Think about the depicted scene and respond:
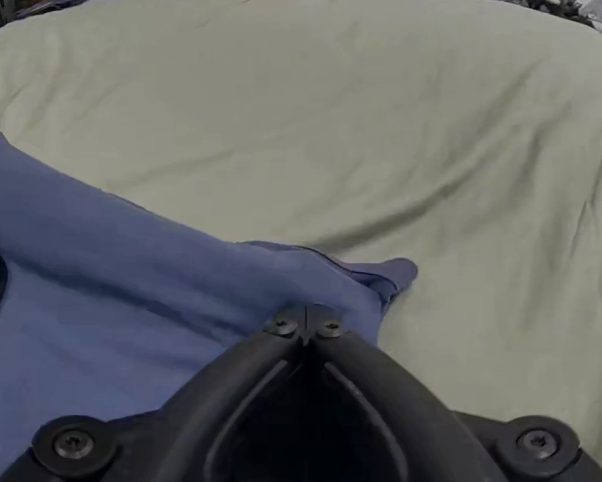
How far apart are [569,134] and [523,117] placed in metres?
0.05

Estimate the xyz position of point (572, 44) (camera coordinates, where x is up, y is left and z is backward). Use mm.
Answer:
(330, -519, -414)

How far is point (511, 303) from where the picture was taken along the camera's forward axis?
139mm

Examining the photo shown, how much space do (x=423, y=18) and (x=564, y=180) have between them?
42.0cm

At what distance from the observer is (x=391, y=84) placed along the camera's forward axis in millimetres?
271

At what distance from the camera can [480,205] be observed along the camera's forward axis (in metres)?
0.17

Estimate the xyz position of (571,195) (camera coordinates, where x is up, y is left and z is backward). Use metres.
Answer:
(0.018, -0.176, -0.173)

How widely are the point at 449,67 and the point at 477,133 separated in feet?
0.45

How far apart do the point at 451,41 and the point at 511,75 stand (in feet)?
0.38

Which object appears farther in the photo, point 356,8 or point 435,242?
point 356,8

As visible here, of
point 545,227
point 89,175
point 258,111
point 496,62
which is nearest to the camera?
point 545,227

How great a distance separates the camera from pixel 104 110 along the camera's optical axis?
25.6 centimetres

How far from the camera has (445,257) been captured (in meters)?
0.16

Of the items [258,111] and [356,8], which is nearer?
[258,111]

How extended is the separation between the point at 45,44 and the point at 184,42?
333mm

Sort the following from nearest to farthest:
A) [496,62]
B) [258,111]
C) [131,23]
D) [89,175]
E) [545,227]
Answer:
[545,227], [89,175], [258,111], [496,62], [131,23]

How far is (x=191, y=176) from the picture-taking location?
19.4cm

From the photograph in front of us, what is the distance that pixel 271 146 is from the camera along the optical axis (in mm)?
212

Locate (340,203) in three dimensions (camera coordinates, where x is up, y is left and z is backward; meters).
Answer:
(0.020, -0.021, -0.178)

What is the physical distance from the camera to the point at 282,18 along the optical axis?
1.420 ft

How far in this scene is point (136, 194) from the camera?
0.19 m

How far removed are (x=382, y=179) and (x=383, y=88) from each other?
0.415 ft

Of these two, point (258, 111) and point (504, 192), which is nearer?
point (504, 192)
